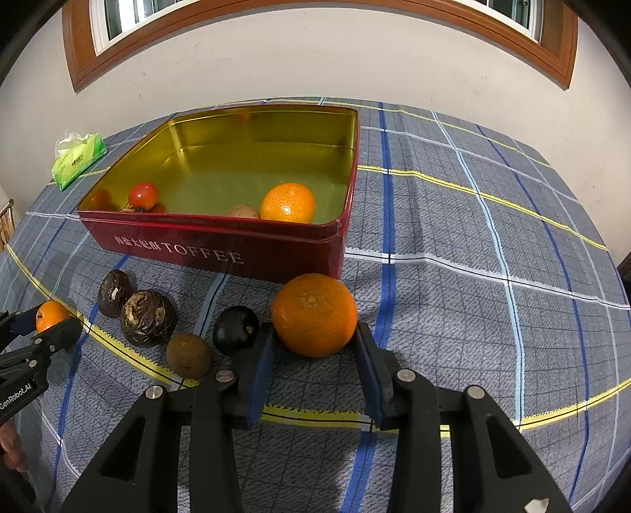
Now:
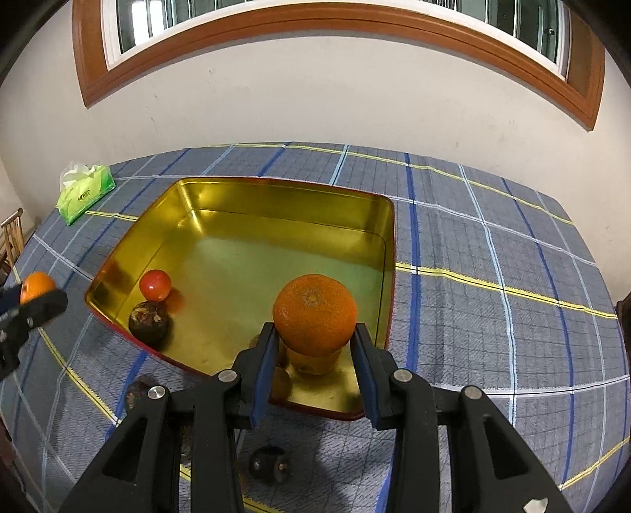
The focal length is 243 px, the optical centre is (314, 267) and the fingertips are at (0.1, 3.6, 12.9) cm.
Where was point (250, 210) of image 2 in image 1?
[233, 139]
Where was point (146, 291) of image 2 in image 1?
[134, 201]
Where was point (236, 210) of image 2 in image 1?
[221, 141]
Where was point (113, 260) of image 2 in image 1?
[103, 190]
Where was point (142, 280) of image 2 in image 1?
[132, 193]
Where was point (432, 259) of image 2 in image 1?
[403, 165]
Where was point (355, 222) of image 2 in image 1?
[329, 140]
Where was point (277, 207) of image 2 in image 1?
[259, 134]
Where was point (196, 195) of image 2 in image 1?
[185, 133]
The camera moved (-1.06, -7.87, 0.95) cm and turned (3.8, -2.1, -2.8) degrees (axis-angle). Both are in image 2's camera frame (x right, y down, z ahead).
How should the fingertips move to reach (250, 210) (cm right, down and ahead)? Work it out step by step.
In image 1: (233, 139)
Lens distortion: too large to triangulate
Depth by eye ≈ 25.3 cm
Right of the camera ≈ -7.0 cm
Down from the camera ≈ -6.2 cm
Offset = (right, down, depth) − fingertips = (-7.0, -6.2, 25.3) − (0.1, 3.6, 12.9) = (-7.1, -9.8, 12.4) cm
Between the fingers? no
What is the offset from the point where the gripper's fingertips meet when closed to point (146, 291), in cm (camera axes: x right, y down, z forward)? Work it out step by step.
In image 1: (134, 201)
Lens distortion: too large to triangulate
Depth by eye ≈ 17.1 cm
Right of the camera ≈ -14.3 cm
Down from the camera ≈ 2.1 cm
Offset = (right, down, depth) − fingertips = (-14.3, 2.1, 17.1) − (0.1, 3.6, 12.9) = (-14.4, -1.5, 4.2) cm
Between the fingers? no
